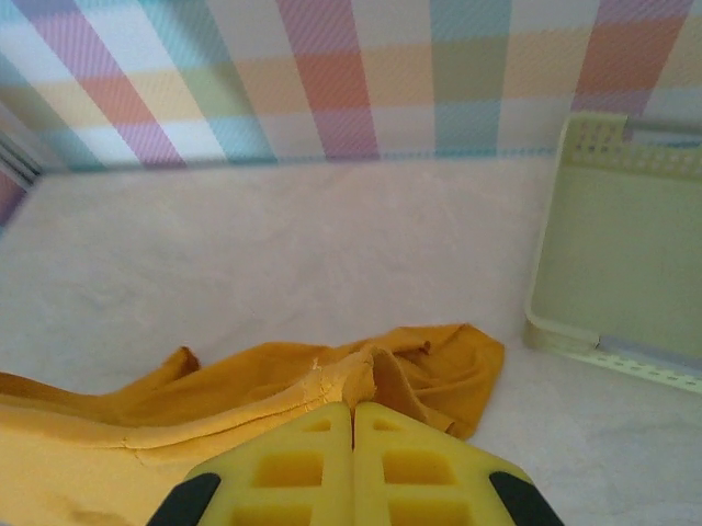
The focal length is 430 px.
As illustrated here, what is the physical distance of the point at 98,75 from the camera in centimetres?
62.8

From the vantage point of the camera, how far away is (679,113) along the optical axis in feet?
1.770

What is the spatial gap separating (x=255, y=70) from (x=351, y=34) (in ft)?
0.477

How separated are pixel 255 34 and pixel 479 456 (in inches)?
23.00

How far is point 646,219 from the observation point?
510 millimetres

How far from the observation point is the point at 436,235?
1.846ft

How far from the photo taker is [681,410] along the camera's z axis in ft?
1.325

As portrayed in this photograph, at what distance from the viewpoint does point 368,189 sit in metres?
0.629

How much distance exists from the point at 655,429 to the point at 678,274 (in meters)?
0.176

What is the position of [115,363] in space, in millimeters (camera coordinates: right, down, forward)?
(-299, 129, 556)

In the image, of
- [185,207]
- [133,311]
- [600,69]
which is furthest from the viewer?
[185,207]

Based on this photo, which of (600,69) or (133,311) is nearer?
(600,69)

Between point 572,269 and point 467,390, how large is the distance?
194mm

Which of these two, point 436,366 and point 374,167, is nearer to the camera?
point 436,366

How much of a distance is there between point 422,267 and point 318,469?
483 millimetres

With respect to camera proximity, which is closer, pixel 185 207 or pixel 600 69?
pixel 600 69

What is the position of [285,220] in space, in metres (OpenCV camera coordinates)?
(-0.088, -0.064, 0.628)

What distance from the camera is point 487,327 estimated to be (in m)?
0.484

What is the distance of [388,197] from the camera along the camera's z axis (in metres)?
0.612

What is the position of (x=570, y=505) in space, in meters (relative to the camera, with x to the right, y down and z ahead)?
(0.201, 0.216, 0.382)

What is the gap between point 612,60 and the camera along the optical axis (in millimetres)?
497

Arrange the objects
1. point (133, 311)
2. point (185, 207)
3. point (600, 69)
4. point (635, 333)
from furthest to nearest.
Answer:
1. point (185, 207)
2. point (133, 311)
3. point (600, 69)
4. point (635, 333)

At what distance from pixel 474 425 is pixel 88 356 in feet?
1.622
